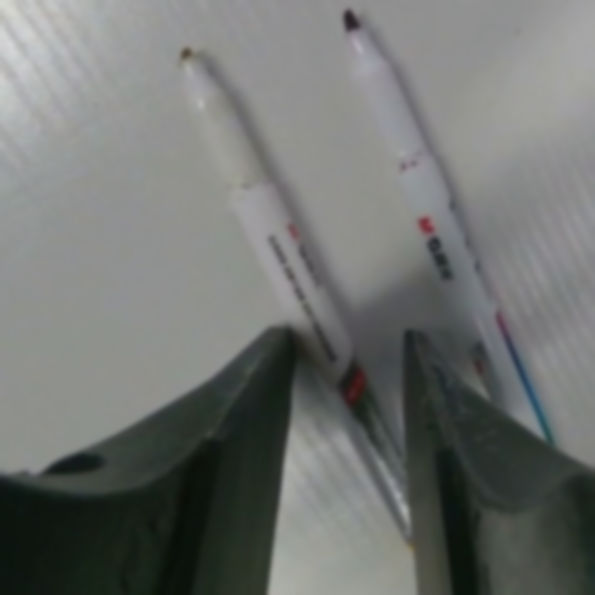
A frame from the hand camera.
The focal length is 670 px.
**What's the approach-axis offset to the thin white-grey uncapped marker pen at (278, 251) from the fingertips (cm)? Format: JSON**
{"answer_cm": 1.2}

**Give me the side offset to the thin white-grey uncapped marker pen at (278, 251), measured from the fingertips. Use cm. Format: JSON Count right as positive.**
{"right_cm": -2.2}

